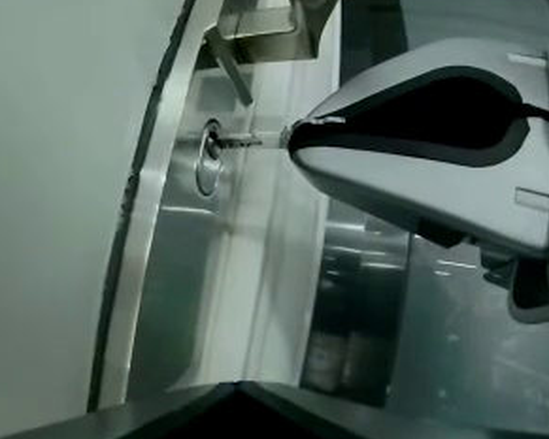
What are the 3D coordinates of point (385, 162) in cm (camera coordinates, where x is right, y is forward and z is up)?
(4.1, 10.3, 2.1)

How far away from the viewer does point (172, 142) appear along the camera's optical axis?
104 mm

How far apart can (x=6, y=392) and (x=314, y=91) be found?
0.274m

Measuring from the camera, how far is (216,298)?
15.4 centimetres

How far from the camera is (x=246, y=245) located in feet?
0.556

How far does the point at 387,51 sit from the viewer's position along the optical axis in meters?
0.648

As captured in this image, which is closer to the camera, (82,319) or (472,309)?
(82,319)

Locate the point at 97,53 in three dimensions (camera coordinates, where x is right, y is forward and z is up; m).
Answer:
(-0.056, 0.077, 0.057)

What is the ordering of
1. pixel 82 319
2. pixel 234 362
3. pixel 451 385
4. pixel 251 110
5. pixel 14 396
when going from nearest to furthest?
1. pixel 14 396
2. pixel 82 319
3. pixel 234 362
4. pixel 251 110
5. pixel 451 385

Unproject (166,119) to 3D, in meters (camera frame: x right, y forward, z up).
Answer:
(-0.042, 0.107, 0.041)

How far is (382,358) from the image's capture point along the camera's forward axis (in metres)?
0.494

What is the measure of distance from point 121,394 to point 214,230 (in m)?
0.089

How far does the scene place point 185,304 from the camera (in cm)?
12.6

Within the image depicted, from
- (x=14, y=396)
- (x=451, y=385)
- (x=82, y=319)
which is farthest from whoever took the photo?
(x=451, y=385)

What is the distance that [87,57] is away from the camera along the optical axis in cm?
7.4

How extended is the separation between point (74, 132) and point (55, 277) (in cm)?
4.6

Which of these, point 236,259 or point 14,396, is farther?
point 236,259

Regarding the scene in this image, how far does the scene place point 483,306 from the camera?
0.492 meters

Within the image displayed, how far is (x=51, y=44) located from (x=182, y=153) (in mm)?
62

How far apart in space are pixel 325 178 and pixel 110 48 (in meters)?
0.093

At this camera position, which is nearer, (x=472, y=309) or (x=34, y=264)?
(x=34, y=264)

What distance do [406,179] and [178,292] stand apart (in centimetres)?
10.3

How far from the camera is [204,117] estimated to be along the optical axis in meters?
0.126
